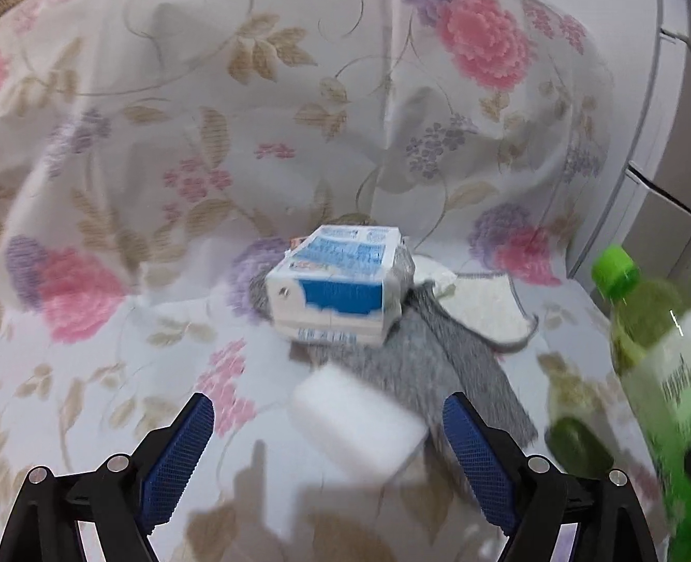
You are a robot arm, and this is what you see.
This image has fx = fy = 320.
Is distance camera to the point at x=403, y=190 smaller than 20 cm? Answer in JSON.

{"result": false}

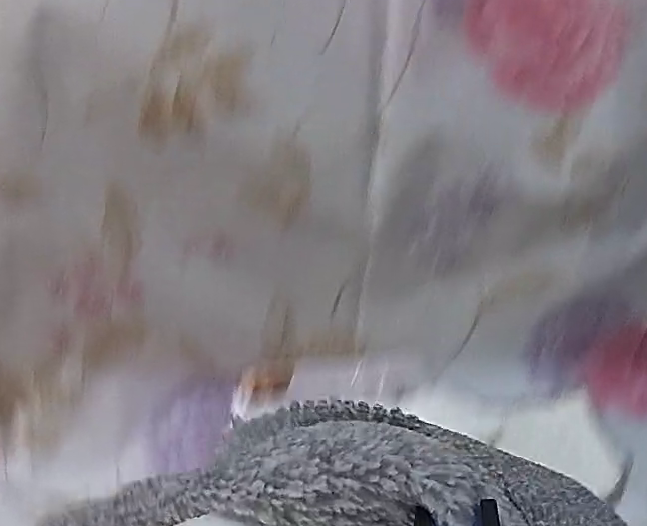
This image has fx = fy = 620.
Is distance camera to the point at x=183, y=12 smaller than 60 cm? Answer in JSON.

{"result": true}

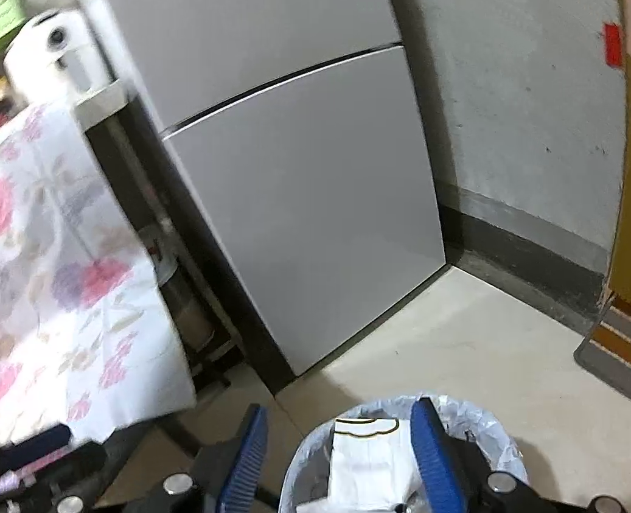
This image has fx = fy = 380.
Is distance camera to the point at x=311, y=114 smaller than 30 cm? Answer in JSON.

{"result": false}

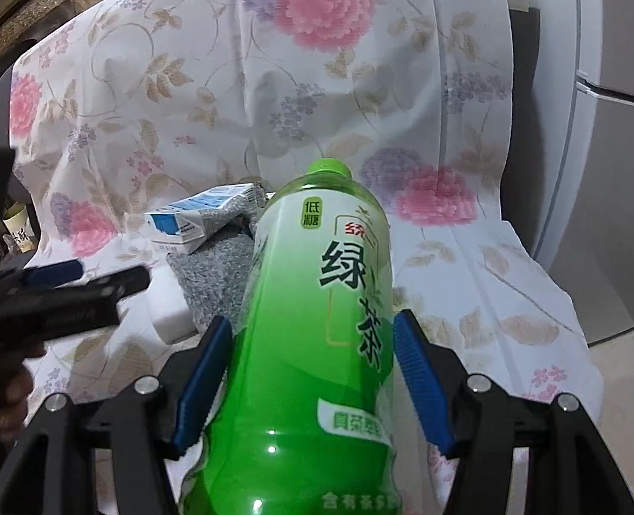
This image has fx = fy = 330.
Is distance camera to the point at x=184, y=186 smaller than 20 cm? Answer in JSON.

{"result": false}

